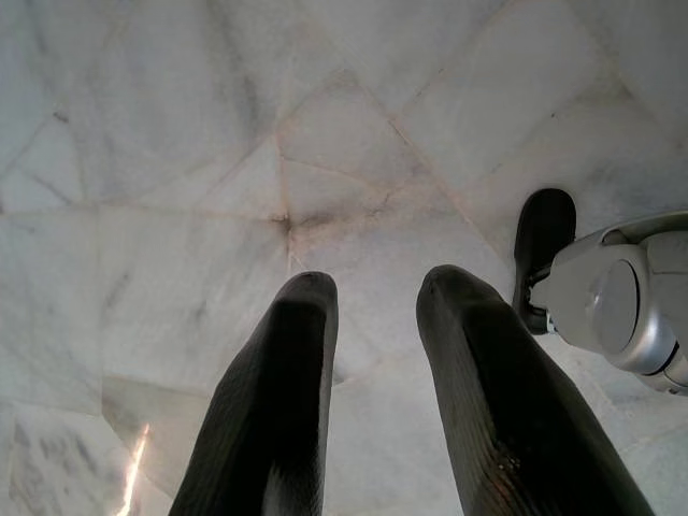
Out of point (243, 218) and point (89, 440), which is closer in? -> point (243, 218)
Need the farther of point (124, 267) and point (362, 201) from the camera. -> point (124, 267)
Please report the distance between the lens and point (626, 287). Measure in centimeters. -> about 26.4 centimetres
Give me the range from the camera to point (288, 202). Measure in centimeters. -> about 70.0 centimetres
is point (223, 100) closer than 100 centimetres to the camera
True or false? -> true
